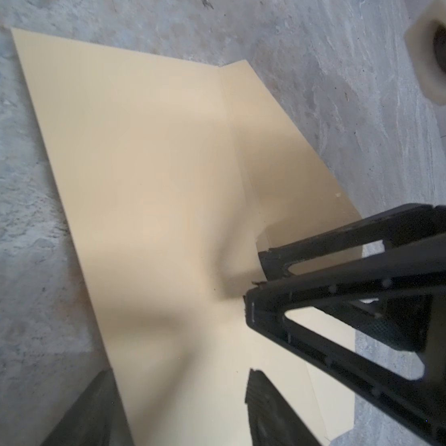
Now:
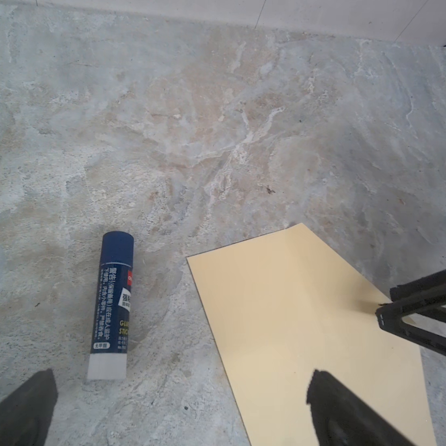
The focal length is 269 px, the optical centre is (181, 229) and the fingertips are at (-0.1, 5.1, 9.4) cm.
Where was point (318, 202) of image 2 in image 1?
[268, 55]
